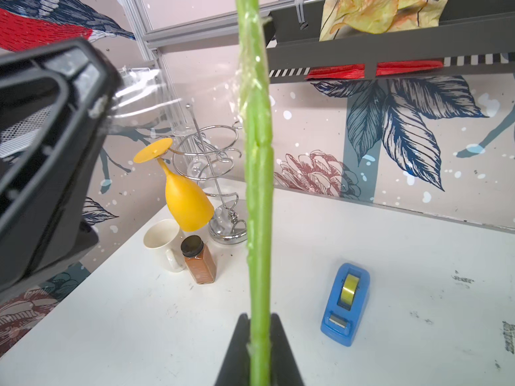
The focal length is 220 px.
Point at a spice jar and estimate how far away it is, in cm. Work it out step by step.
Position in the image: (199, 261)
Edge pixels: (187, 265), (210, 255)
Apparent size = sqrt((210 - 187)^2 + (265 - 255)^2) = 25 px
Physical size ≈ 5.0 cm
Distance from the camera = focal length * physical size / apparent size = 220 * 5.0 / 25 = 44.0 cm
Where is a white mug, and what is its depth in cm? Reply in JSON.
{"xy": [170, 261], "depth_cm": 45.5}
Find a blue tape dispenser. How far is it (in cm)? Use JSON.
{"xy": [350, 289], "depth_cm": 37.4}
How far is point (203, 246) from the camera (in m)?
0.456
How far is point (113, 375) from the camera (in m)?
0.393
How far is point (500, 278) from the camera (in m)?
0.402
